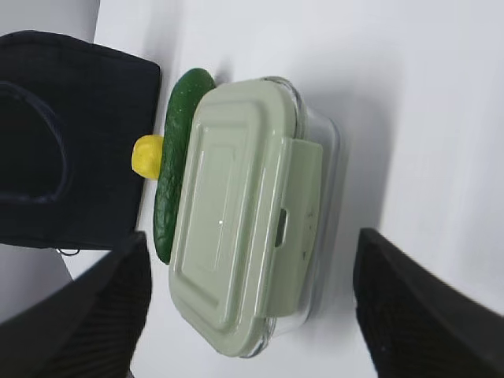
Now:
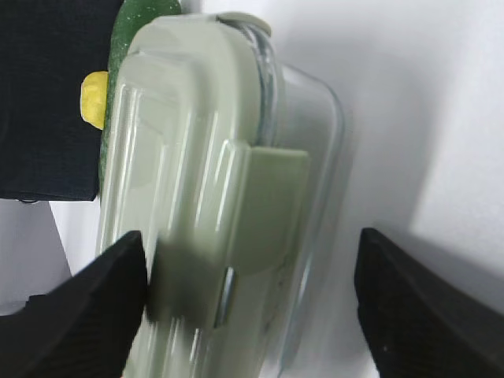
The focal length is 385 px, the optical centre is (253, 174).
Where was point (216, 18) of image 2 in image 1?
[264, 79]
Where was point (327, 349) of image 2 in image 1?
[347, 282]
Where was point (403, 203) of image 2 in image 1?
[383, 173]
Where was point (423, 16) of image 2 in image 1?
[381, 71]
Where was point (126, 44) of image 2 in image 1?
[181, 109]
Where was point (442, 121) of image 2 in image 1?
[398, 123]
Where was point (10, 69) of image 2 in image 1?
[74, 138]
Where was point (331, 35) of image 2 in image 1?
[330, 88]
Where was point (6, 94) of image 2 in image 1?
[70, 157]
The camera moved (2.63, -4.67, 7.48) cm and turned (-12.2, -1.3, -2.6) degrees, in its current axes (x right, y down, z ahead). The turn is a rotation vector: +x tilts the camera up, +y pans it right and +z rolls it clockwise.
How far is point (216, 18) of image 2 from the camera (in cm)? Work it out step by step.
In image 1: (264, 79)
Lens distortion: small
Without the rotation = (264, 79) rotated by (12.2, 1.3, 2.6) degrees = (281, -14)
Shift in x = 281 - 216 = 65 px
Pixels from centre = 281 - 253 = 28 px
Depth = (focal length * move right - pixels from centre * move ahead) / shift = (385 * 2.63 - 28 * 7.48) / 65 = (1012.55 - 209.44) / 65 = 803.11 / 65 = 12.4 cm
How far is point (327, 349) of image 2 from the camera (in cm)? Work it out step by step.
In image 1: (347, 282)
Lens distortion: small
Without the rotation = (347, 282) rotated by (12.2, 1.3, 2.6) degrees = (350, 202)
Shift in y = 202 - 349 = -147 px
Pixels from centre = 202 - 174 = 28 px
Depth = (focal length * move down - pixels from centre * move ahead) / shift = (385 * (-4.67) - 28 * 7.48) / (-147) = (-1797.95 - 209.44) / (-147) = -2007.39 / (-147) = 13.7 cm
